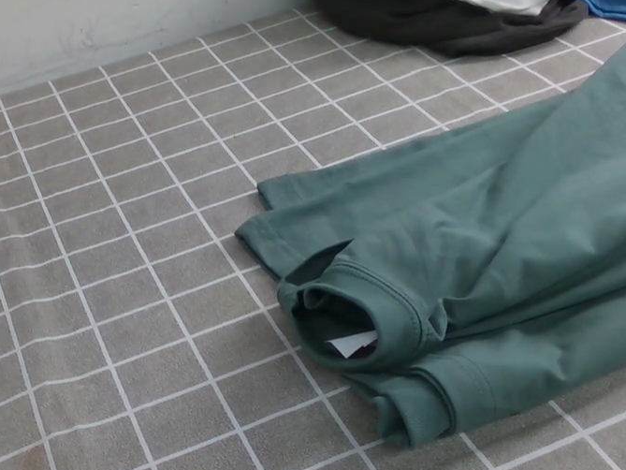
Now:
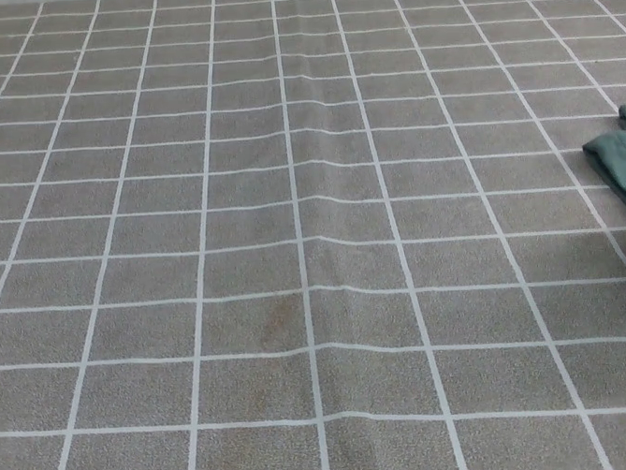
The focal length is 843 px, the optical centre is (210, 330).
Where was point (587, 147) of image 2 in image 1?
[237, 233]
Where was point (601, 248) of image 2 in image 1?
[262, 328]
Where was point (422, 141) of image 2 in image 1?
[111, 256]
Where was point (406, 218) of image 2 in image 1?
[113, 340]
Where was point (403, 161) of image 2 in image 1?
[100, 281]
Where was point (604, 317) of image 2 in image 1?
[273, 394]
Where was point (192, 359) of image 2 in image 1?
out of view
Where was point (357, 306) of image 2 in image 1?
[90, 442]
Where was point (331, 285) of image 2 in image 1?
[65, 428]
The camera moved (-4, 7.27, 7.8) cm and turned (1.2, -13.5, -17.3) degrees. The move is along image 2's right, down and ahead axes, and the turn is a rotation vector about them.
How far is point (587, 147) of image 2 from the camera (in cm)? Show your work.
In image 1: (237, 233)
Lens distortion: small
Without the rotation = (237, 233) rotated by (-1.2, 13.5, 17.3) degrees = (464, 291)
Disparity in y = 291 - 147 = 144 px
Pixels from centre = 291 - 330 = -39 px
Depth = (focal length * move down - pixels from centre * move ahead) / disparity = (843 * 7.27 - (-39) * 7.8) / 144 = (6128.61 - (-304.2)) / 144 = 6432.81 / 144 = 44.7 cm
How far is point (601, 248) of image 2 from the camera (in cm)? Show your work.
In image 1: (262, 328)
Lens distortion: small
Without the rotation = (262, 328) rotated by (-1.2, 13.5, 17.3) degrees = (461, 393)
Disparity in y = 393 - 248 = 145 px
Pixels from centre = 393 - 330 = 63 px
Depth = (focal length * move down - pixels from centre * move ahead) / disparity = (843 * 7.27 - 63 * 7.8) / 145 = (6128.61 - 491.4) / 145 = 5637.21 / 145 = 38.9 cm
